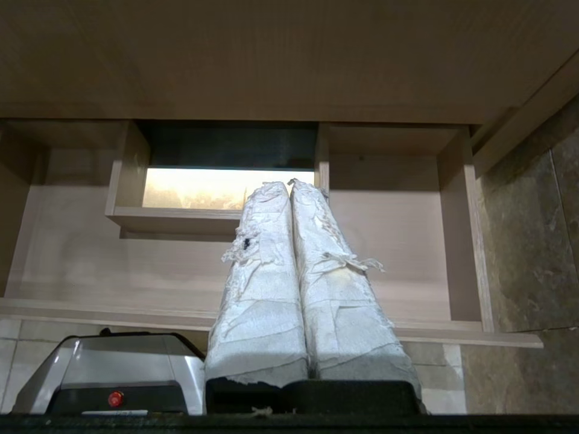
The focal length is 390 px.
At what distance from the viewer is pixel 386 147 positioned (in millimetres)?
802

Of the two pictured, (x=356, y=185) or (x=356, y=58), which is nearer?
(x=356, y=58)

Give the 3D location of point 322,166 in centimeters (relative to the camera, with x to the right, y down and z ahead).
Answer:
(5.8, -9.1, 70.5)

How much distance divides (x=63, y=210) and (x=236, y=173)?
36.4 centimetres

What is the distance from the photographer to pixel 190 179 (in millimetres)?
815

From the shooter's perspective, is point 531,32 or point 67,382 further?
point 67,382

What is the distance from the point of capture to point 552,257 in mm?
660

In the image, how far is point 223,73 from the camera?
540 millimetres

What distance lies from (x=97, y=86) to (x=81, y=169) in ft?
0.945

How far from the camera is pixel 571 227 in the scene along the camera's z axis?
2.045ft

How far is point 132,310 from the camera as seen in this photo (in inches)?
27.85

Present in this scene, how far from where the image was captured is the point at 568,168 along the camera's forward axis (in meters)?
0.631

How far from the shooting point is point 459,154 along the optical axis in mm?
739

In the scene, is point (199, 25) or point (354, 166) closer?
point (199, 25)

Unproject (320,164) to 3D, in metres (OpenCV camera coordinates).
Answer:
(0.053, -0.094, 0.706)

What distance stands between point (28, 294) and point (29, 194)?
208 mm

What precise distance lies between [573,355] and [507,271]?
0.187 m

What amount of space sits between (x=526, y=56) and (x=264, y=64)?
0.332 meters

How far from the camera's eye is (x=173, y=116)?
641mm

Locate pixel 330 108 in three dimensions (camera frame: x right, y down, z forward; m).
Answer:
(0.063, -0.172, 0.629)

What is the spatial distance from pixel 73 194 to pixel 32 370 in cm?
45.2
